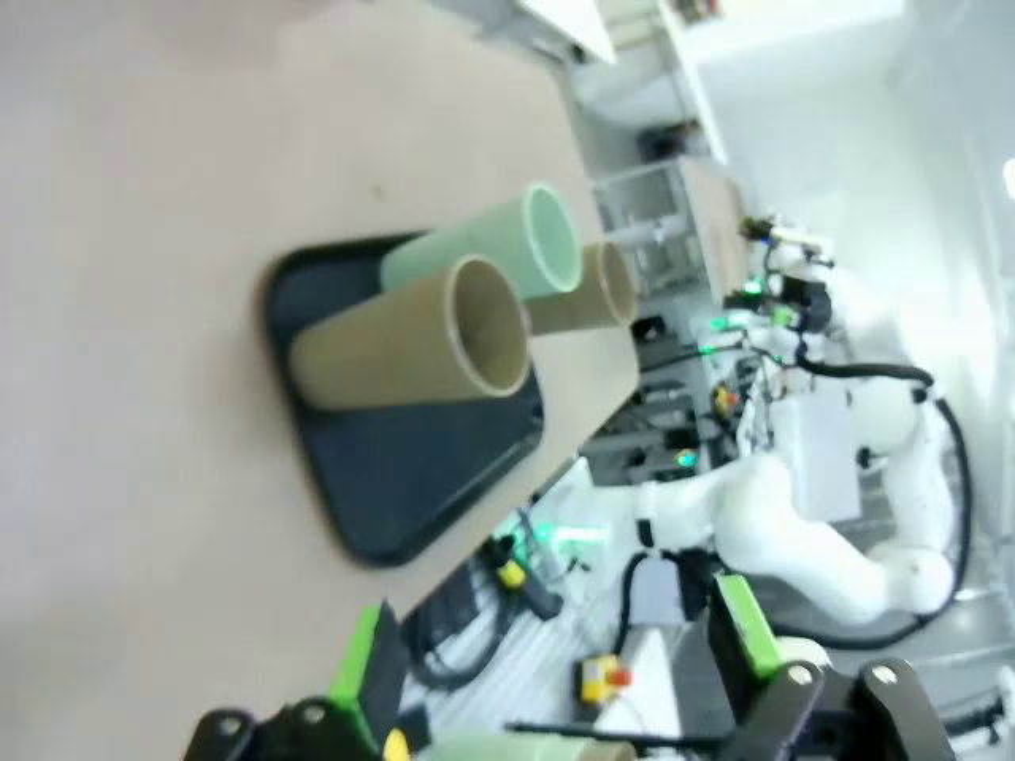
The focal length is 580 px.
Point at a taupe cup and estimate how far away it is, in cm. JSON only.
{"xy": [438, 340], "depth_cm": 31.3}
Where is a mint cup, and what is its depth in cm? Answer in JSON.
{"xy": [527, 233], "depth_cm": 40.5}
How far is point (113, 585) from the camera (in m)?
0.261
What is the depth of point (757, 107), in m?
3.846
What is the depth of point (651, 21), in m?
3.104
